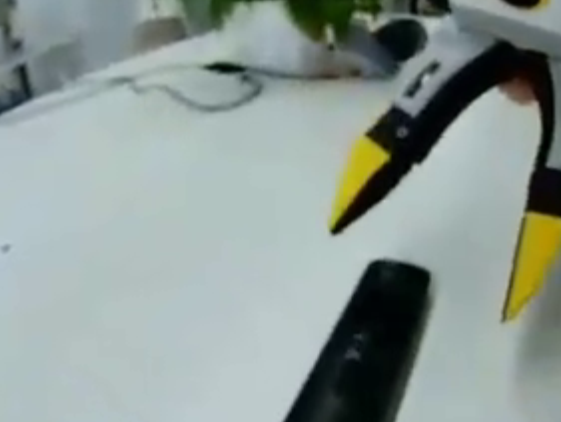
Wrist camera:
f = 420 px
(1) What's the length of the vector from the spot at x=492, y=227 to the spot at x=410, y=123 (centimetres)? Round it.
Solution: ~13 centimetres
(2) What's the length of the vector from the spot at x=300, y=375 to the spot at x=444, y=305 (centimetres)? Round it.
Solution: ~9 centimetres
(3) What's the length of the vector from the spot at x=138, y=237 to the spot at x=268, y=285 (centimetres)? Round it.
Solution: ~12 centimetres
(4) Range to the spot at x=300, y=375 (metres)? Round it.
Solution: The depth is 0.19 metres.
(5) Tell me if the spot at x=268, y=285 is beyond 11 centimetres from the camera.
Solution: Yes.
